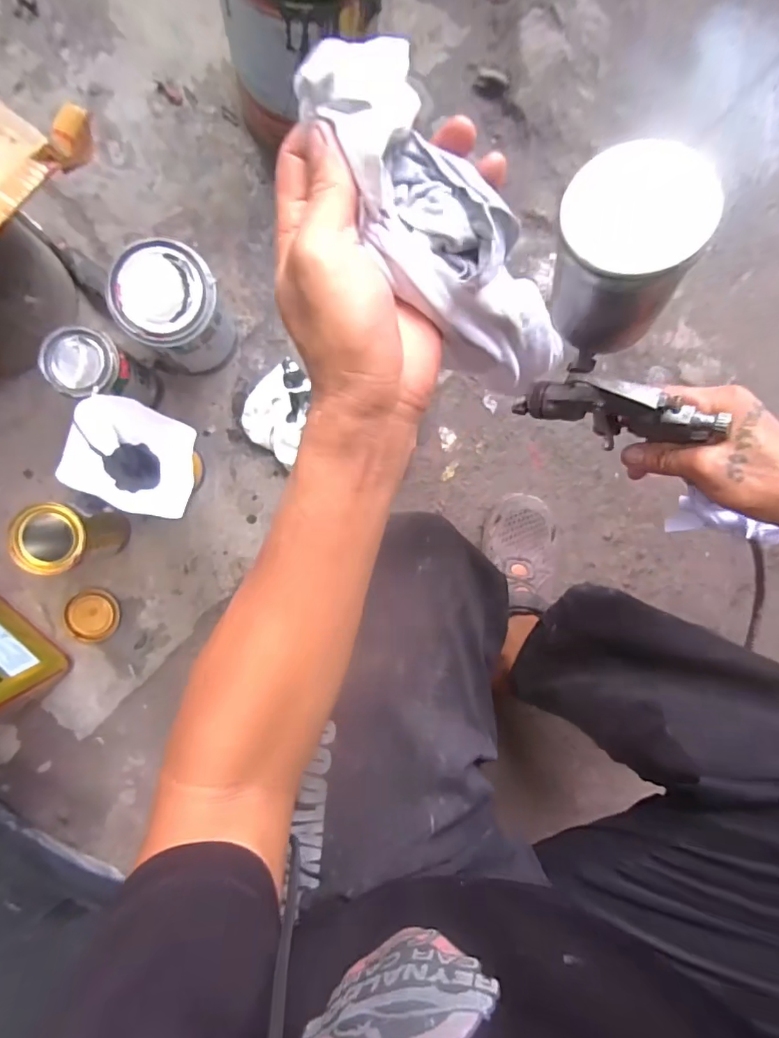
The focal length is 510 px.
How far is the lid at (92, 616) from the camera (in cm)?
63.5
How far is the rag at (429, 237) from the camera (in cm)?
24.6
